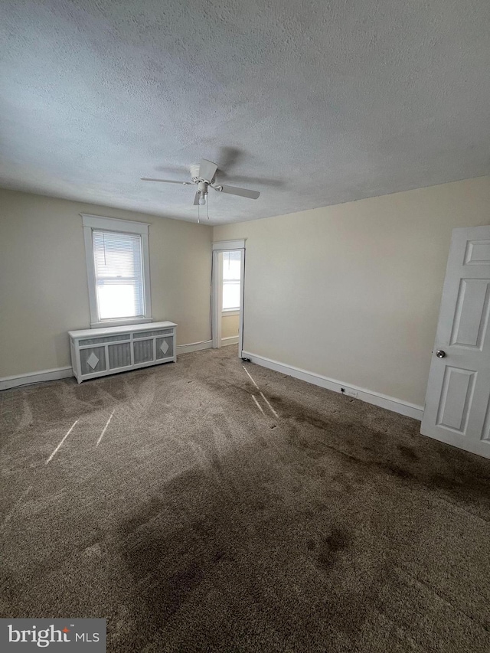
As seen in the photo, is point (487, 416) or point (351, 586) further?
point (487, 416)

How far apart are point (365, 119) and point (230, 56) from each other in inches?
36.0

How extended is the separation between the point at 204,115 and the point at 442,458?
11.1ft

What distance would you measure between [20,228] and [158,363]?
267cm

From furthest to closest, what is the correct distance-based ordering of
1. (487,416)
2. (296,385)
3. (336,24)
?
(296,385), (487,416), (336,24)

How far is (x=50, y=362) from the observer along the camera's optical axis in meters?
3.80

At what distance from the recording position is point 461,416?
2518mm

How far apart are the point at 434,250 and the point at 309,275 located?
1539mm

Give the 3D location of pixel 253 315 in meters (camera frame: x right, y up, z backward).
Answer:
(0.15, 0.20, -4.81)

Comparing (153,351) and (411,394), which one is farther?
(153,351)

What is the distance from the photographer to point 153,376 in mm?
4094

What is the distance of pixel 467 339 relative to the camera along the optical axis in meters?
2.43

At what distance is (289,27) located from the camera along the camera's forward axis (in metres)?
1.03

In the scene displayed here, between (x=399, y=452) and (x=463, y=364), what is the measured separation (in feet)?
3.42

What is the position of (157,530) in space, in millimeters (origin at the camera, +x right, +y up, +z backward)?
(-552, -1282, -1630)

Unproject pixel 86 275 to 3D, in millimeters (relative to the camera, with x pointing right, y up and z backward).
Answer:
(-2416, 784, -3957)

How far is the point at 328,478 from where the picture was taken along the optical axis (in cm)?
210

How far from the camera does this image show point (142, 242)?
441 centimetres

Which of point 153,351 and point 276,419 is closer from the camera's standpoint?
point 276,419

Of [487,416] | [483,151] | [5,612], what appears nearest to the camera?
[5,612]

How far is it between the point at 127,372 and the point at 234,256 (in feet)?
11.4

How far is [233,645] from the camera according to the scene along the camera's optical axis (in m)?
1.12

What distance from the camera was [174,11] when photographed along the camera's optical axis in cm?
99
